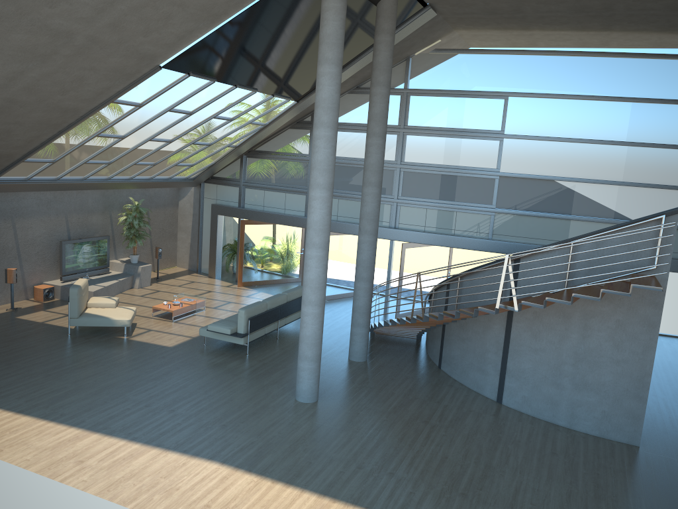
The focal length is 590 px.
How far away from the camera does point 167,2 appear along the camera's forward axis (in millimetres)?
8128

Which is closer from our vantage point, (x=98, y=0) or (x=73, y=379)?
(x=98, y=0)

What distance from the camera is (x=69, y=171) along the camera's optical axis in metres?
12.9

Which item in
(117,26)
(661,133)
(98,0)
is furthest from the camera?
(661,133)

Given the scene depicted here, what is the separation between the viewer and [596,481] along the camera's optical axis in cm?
779

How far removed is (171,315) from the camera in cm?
1389

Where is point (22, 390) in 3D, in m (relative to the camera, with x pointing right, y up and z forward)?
(-4.96, -2.13, 9.21)

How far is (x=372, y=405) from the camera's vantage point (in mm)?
9656

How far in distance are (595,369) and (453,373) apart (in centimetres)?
281

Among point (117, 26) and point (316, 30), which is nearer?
point (117, 26)

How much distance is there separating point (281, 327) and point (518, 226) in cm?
617

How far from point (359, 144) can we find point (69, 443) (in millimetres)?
10185

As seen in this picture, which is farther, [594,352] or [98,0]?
[594,352]

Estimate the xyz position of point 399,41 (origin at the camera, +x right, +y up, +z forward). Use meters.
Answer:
(1.33, 4.66, 12.86)

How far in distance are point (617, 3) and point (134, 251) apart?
42.8 ft

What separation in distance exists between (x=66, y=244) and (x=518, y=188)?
11180 mm

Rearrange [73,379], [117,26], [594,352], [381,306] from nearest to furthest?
[117,26] < [594,352] < [73,379] < [381,306]

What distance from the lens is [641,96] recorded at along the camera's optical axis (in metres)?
13.1

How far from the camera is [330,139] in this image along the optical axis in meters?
8.89

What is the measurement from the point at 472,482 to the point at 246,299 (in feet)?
31.2

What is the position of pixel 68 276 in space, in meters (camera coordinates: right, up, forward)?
(-6.82, -0.56, 14.81)

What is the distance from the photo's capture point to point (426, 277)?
1562 centimetres

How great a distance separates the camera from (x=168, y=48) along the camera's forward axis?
941 cm
